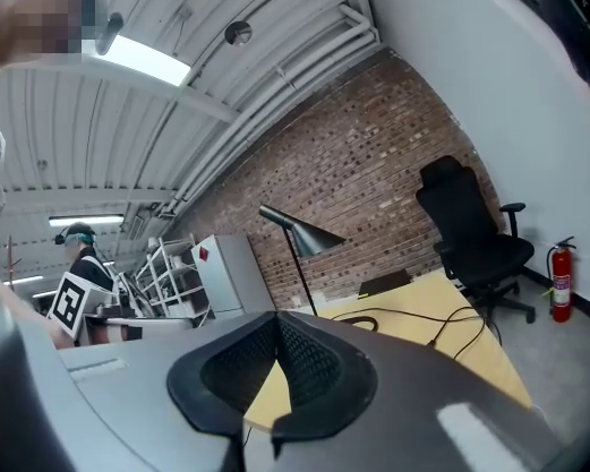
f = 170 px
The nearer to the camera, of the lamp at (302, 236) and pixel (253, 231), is the lamp at (302, 236).
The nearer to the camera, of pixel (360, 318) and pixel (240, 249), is pixel (360, 318).
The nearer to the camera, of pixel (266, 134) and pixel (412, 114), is pixel (412, 114).
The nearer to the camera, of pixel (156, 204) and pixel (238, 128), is pixel (238, 128).
